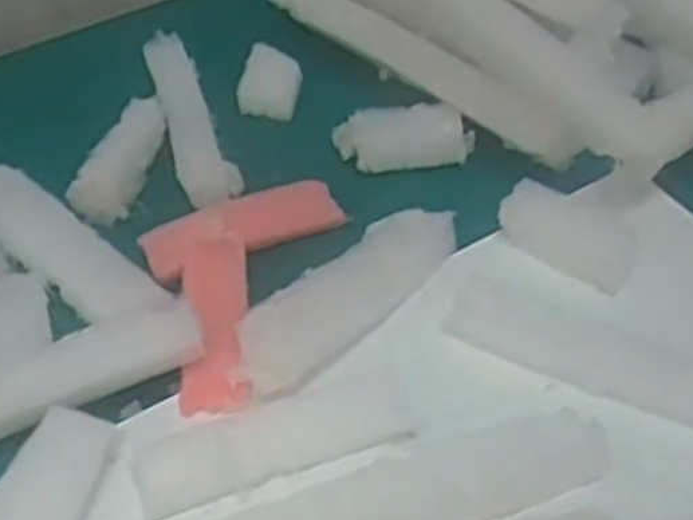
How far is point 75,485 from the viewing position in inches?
15.22

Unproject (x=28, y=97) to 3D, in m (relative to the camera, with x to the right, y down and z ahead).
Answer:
(-0.176, -0.090, 0.579)

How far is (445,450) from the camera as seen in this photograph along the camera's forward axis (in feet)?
1.344

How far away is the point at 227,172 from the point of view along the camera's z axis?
0.512m

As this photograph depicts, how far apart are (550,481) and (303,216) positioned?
0.582 ft

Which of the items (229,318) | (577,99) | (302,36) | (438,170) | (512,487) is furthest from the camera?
(302,36)

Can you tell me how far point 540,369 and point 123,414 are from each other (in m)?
0.175

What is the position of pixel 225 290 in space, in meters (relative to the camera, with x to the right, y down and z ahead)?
(-0.052, 0.013, 0.451)

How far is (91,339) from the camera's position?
0.436m

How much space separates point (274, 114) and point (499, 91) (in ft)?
0.414

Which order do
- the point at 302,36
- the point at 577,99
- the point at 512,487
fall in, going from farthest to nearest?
1. the point at 302,36
2. the point at 577,99
3. the point at 512,487

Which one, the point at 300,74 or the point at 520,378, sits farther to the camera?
the point at 300,74

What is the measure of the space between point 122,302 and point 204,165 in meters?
0.089

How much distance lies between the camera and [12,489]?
1.238 feet

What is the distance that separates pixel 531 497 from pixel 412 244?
5.10 inches

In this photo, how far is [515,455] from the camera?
40.3 cm

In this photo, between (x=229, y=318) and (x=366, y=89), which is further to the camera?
(x=366, y=89)

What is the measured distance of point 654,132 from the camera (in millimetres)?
478

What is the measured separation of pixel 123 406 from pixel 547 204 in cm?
21.2

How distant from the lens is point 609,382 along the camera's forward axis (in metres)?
0.429

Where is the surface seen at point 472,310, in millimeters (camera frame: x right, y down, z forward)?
(54, 21, 444)

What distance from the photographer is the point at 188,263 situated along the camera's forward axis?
466mm

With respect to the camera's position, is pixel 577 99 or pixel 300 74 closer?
pixel 577 99
